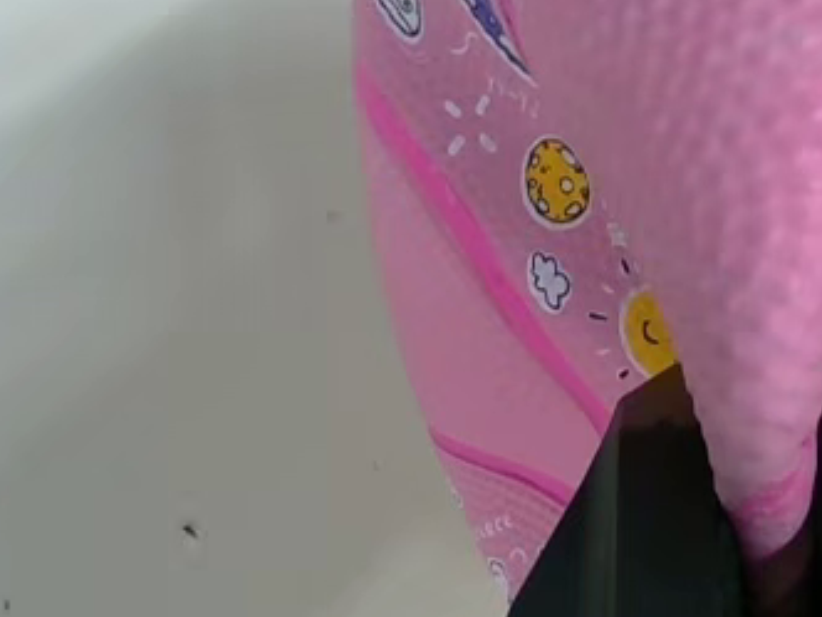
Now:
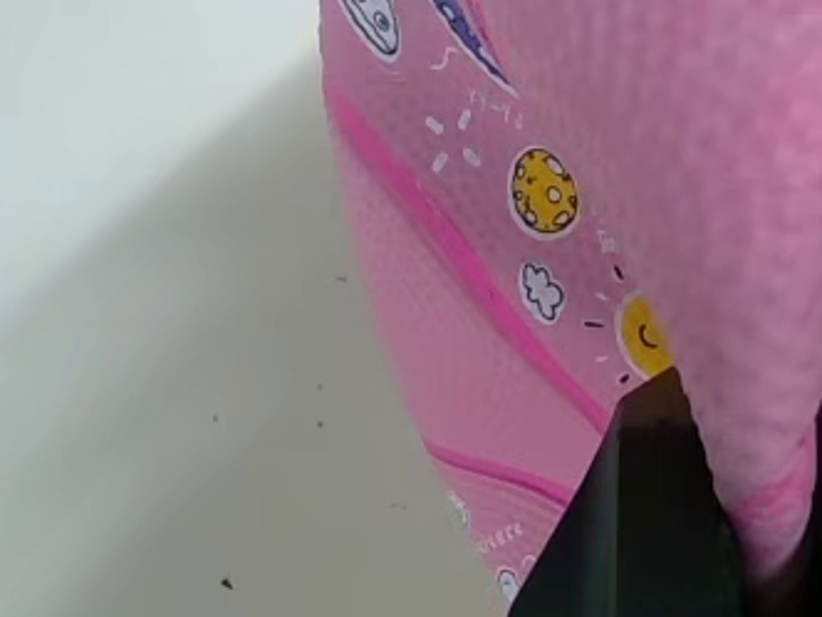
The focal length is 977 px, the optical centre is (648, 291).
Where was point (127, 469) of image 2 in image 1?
[106, 445]
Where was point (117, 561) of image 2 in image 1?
[96, 540]
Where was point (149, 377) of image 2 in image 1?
[129, 350]
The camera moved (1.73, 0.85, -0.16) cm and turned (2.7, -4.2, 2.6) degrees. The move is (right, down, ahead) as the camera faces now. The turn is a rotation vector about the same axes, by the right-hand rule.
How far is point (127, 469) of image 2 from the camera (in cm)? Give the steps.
In image 1: (106, 445)
Lens distortion: too large to triangulate
Estimated depth ≈ 22.1 cm
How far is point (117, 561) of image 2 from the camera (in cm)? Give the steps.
In image 1: (96, 540)
Lens distortion: too large to triangulate
Estimated depth ≈ 21.2 cm
